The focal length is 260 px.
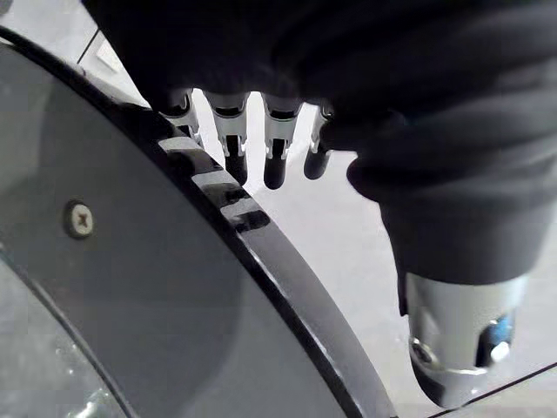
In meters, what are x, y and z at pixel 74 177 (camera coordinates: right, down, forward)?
(-0.057, -0.011, 0.072)

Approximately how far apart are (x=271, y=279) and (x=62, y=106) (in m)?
0.069

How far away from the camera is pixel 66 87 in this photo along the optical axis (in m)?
0.066

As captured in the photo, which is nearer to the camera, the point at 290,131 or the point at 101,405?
the point at 101,405

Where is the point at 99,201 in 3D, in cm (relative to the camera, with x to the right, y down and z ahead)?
(-5.0, -0.4, 7.1)

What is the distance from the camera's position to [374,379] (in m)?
0.077

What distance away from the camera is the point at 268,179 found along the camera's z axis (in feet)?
0.639

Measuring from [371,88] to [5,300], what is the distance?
13.7 cm

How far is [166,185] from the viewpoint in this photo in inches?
2.48

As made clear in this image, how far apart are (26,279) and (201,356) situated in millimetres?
69

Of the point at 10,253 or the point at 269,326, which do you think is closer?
the point at 269,326

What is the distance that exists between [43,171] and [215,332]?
0.066m

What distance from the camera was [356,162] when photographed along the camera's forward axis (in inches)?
2.66

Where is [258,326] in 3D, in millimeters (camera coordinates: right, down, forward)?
(-7, 27, 64)

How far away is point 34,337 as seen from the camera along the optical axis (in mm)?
92

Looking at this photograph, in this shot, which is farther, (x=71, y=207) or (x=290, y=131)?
(x=290, y=131)

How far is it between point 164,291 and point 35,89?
0.204 feet

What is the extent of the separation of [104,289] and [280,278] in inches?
2.23

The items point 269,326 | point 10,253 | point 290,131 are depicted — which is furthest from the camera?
point 290,131

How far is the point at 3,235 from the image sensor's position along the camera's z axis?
87 millimetres

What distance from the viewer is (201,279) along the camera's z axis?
6.7cm

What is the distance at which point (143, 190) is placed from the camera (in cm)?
6.5

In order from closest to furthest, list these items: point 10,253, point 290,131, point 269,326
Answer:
point 269,326 → point 10,253 → point 290,131
